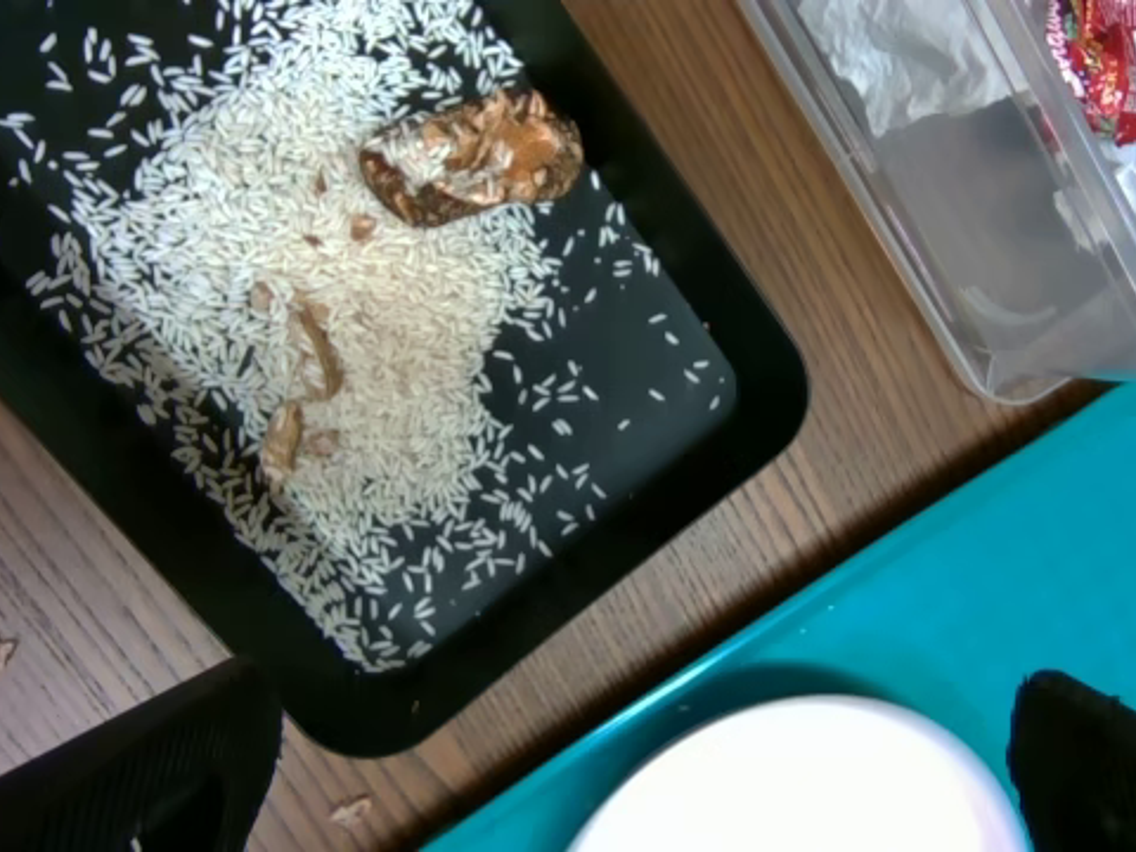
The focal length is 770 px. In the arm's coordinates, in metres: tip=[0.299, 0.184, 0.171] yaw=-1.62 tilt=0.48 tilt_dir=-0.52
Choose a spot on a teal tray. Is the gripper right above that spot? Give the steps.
Teal tray: at (1101, 566)
Going straight down, the gripper lands at: (531, 509)
Offset right in the picture ≈ 0.235 m
Offset up in the picture ≈ -0.028 m
Picture right, in the arm's axes = (cos(yaw), sin(yaw)) = (cos(-1.62), sin(-1.62)) = (-0.049, -0.999)
Picture up, in the arm's axes = (-sin(yaw), cos(yaw)) = (0.999, -0.049)
Move = offset right · picture right + offset up · picture up = 0.235 · (-0.049, -0.999) + (-0.028) · (0.999, -0.049) = (-0.039, -0.233) m
Target = tip + move = (0.299, 0.184) + (-0.039, -0.233) = (0.260, -0.049) m
Distance to move = √((-0.039)² + (-0.233)²) = 0.236 m
Lined up (within 0.02 m)? 0.236 ≥ 0.02, so no
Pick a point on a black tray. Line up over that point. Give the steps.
Black tray: at (370, 713)
Going straight down, the gripper lands at: (531, 509)
Offset right in the picture ≈ -0.051 m
Offset up in the picture ≈ -0.062 m
Picture right, in the arm's axes = (cos(yaw), sin(yaw)) = (cos(-1.62), sin(-1.62)) = (-0.049, -0.999)
Picture up, in the arm's axes = (-sin(yaw), cos(yaw)) = (0.999, -0.049)
Move = offset right · picture right + offset up · picture up = -0.051 · (-0.049, -0.999) + (-0.062) · (0.999, -0.049) = (-0.059, 0.054) m
Target = tip + move = (0.299, 0.184) + (-0.059, 0.054) = (0.240, 0.238) m
Distance to move = √((-0.059)² + 0.054²) = 0.080 m
Lined up before moving (within 0.02 m)? 0.080 ≥ 0.02, so no
